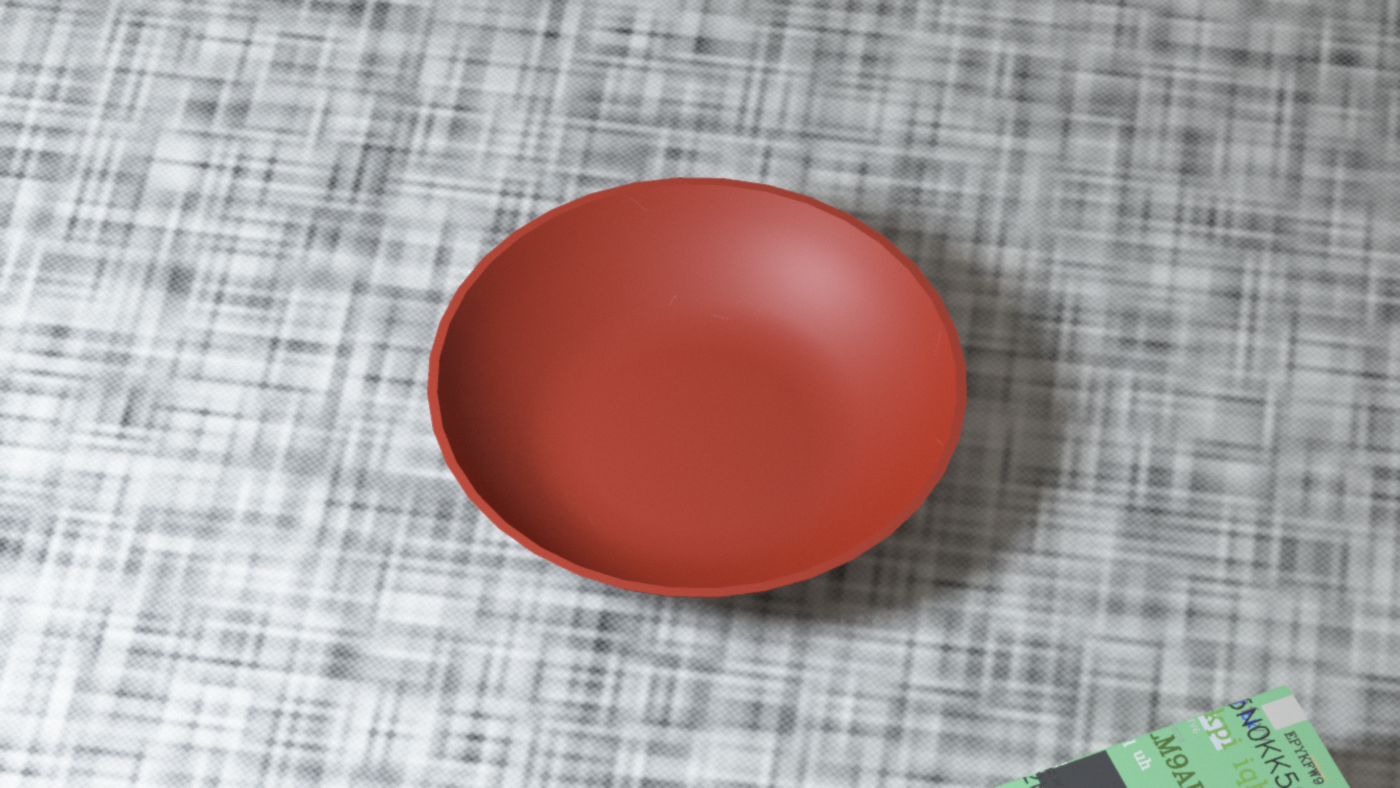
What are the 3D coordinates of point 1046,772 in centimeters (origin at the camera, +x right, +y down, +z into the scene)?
(9.5, 10.4, 130.4)

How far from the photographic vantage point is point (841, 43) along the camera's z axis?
59.89 inches

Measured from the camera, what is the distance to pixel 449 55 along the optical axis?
1517mm

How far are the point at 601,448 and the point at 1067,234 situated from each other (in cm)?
16.9

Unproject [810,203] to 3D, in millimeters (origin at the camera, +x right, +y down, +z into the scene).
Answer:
(34, -58, 1436)

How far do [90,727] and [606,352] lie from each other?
7.85 inches

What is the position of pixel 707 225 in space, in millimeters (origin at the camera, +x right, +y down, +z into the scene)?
(2, -51, 1443)

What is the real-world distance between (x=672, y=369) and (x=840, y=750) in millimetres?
145

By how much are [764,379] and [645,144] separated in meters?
0.10

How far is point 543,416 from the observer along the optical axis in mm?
1417

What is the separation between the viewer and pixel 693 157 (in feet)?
4.89

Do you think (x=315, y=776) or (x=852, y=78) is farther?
(x=852, y=78)

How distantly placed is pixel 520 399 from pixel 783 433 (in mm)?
79

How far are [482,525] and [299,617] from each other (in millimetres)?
62

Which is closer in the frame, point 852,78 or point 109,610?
point 109,610

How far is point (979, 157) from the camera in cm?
149.1

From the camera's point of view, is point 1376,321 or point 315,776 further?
point 1376,321

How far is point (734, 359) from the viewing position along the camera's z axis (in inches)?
56.43

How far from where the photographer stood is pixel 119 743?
134.8cm

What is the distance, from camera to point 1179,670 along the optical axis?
1.37 metres

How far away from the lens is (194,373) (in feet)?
4.70
